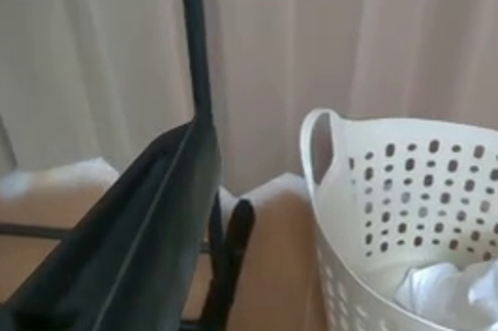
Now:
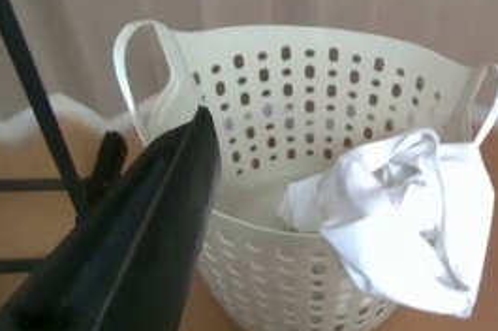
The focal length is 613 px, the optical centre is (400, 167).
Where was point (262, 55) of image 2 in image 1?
[411, 146]
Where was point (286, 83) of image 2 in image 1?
[428, 174]
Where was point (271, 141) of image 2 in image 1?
[402, 227]
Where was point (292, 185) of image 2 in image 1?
[415, 271]
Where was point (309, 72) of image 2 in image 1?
[452, 166]
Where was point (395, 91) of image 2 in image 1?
out of view
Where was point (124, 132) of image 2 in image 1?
[257, 201]
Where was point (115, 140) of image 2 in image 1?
[246, 208]
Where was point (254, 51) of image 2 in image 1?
[405, 142]
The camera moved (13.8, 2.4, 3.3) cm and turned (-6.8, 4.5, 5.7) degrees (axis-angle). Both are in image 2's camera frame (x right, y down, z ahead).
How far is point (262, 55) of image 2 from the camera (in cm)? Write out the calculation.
Match in image 1: (411, 146)
Lens distortion: small
Corrected for the turn = (411, 146) rotated by (6.8, -4.5, -5.7) degrees = (357, 74)
Disparity in x = 357 − 262 = 95 px
Pixels from centre = 357 − 400 = -43 px
Depth = (focal length × move right − pixels from centre × move ahead) ÷ disparity = (613 × 13.8 − (-43) × 3.3) ÷ 95 = (8459.4 − (-141.9)) ÷ 95 = 8601.3 ÷ 95 = 90.5 cm
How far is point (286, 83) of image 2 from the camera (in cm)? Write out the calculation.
Match in image 1: (428, 174)
Lens distortion: small
Corrected for the turn = (428, 174) rotated by (6.8, -4.5, -5.7) degrees = (377, 101)
Disparity in x = 377 − 286 = 91 px
Pixels from centre = 377 − 400 = -23 px
Depth = (focal length × move right − pixels from centre × move ahead) ÷ disparity = (613 × 13.8 − (-23) × 3.3) ÷ 91 = (8459.4 − (-75.9)) ÷ 91 = 8535.3 ÷ 91 = 93.8 cm
